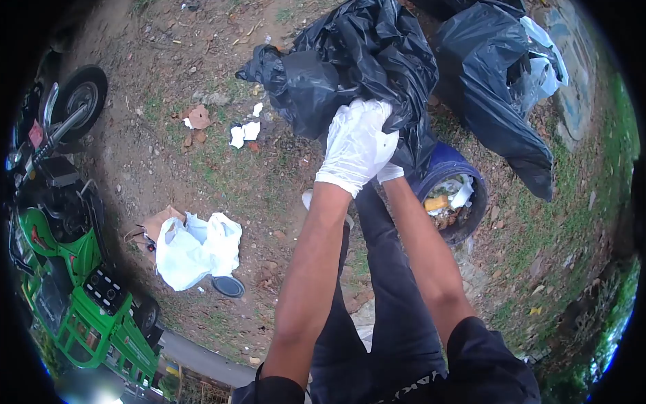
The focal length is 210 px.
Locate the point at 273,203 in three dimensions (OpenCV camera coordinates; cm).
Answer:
(-25.8, 0.9, 106.9)

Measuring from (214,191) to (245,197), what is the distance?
0.187 m

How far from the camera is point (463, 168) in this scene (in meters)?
0.465

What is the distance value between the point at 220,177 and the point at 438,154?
3.213 ft

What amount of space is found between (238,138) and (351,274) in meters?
1.052

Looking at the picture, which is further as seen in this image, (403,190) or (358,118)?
(403,190)

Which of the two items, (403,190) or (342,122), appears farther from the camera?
(403,190)

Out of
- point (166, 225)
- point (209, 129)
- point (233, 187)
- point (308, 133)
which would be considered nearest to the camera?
point (308, 133)

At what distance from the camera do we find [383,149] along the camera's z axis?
245mm

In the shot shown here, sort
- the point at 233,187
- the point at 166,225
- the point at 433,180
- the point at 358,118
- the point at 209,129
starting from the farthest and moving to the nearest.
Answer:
the point at 233,187 > the point at 209,129 > the point at 166,225 > the point at 433,180 > the point at 358,118

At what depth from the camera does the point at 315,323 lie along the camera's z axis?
28.4 centimetres

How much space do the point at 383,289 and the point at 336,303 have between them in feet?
0.517

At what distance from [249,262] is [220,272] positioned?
21.1 centimetres

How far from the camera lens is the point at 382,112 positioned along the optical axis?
23.9 centimetres

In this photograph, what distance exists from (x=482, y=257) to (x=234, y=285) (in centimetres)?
191.2

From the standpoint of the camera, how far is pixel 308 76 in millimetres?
239

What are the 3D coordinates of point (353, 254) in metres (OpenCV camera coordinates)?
(0.187, 0.318, 1.239)

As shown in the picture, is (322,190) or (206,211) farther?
(206,211)

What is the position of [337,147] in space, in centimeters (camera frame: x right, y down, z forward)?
(1.8, -6.8, 25.8)

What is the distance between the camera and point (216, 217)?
1.041 m

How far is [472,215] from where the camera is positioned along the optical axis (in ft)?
1.861

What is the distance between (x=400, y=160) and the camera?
28.5cm

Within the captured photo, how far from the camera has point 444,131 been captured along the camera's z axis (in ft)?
2.888
